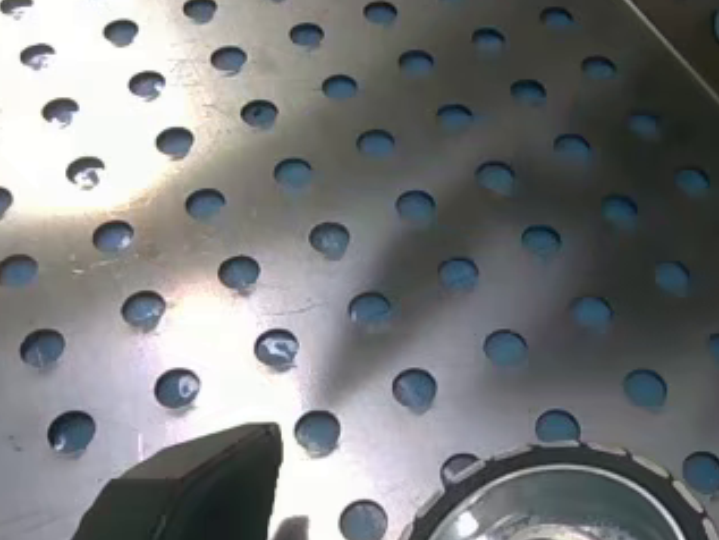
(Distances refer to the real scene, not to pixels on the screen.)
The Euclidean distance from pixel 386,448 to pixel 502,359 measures 21 mm.
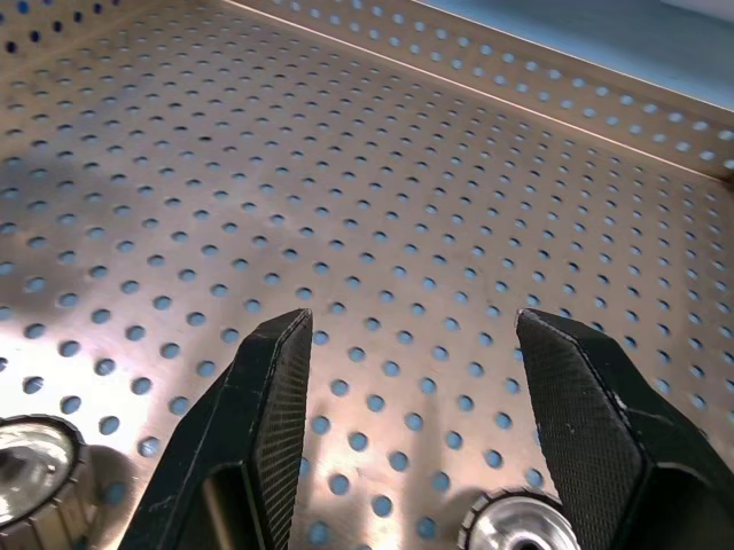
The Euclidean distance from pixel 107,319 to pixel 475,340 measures 145 mm.
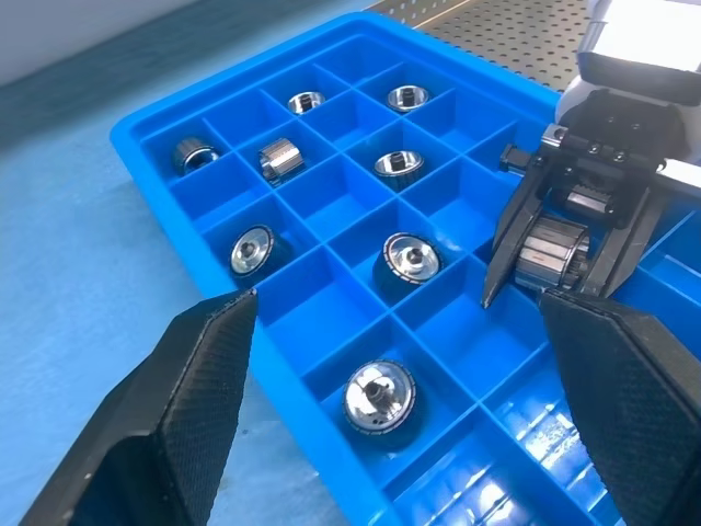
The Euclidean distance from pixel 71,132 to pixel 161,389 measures 460 mm.
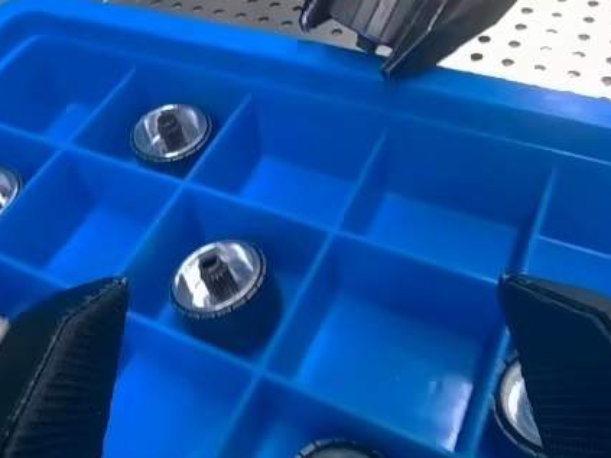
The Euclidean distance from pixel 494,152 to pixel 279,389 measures 100 mm.
